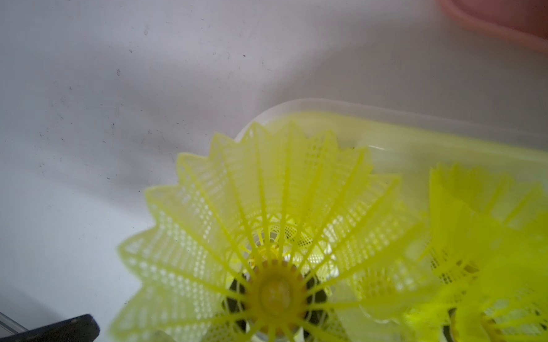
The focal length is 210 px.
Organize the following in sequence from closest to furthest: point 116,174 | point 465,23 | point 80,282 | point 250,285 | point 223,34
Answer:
point 250,285
point 465,23
point 223,34
point 116,174
point 80,282

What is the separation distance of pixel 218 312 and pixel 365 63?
0.521ft

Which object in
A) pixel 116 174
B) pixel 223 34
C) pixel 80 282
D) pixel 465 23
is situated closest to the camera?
pixel 465 23

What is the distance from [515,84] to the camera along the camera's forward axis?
12.5cm

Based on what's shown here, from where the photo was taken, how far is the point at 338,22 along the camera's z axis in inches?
5.56

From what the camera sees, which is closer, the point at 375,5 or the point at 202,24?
the point at 375,5

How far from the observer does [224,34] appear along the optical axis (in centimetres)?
16.0

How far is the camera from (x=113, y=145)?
0.202 m

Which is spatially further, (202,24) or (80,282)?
(80,282)

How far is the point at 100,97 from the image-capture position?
0.196 meters

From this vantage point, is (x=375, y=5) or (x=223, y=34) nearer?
(x=375, y=5)

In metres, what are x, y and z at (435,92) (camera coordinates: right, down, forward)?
(0.105, -0.048, 0.135)

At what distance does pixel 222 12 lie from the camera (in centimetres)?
15.8

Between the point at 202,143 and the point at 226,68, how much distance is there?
0.061m

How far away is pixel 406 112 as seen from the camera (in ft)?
0.462

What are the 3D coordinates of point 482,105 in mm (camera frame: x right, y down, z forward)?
(131, -39, 131)

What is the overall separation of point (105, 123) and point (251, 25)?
165mm

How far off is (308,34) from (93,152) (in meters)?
0.230

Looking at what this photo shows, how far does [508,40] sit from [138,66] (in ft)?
0.877

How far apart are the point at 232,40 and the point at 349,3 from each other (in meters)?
0.087

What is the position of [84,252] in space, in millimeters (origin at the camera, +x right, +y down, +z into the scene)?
(-215, 86, 234)

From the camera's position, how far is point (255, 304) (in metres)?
0.088

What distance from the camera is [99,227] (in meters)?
0.222
